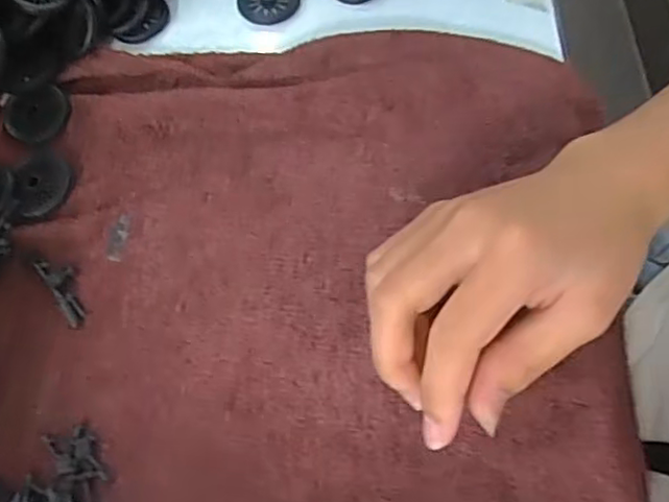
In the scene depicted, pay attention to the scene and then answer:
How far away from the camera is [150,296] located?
316mm

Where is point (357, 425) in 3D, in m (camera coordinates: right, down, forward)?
(0.008, 0.073, 0.300)

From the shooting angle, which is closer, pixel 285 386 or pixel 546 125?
pixel 285 386

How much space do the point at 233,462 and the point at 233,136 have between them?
161 mm

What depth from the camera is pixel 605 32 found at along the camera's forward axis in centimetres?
97.8

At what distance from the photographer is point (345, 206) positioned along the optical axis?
33.9cm

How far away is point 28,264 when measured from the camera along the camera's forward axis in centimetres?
31.4

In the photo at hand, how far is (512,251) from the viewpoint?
0.25 metres

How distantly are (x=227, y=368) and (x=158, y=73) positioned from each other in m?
0.17

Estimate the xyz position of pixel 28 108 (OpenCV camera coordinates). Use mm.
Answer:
(-172, -80, 344)

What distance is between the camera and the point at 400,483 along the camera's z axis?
0.29 metres

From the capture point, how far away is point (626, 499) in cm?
29.6

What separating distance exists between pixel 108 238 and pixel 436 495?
18.8 centimetres

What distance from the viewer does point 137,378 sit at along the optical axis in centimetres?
30.2

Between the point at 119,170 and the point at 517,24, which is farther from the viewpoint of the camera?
the point at 517,24

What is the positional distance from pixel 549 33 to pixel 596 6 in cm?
67.3

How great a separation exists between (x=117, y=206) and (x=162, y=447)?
0.395 ft

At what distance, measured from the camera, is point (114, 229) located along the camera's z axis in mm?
327

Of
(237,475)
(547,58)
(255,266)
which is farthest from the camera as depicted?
(547,58)

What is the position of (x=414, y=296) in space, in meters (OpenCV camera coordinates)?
(0.028, 0.016, 0.257)

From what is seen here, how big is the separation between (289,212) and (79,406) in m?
0.14

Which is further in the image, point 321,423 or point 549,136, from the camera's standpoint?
point 549,136

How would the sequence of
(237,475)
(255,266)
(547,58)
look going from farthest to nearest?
1. (547,58)
2. (255,266)
3. (237,475)
